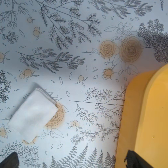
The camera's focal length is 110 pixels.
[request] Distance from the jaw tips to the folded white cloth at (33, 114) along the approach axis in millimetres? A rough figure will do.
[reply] 82 millimeters
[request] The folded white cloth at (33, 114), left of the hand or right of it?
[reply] left
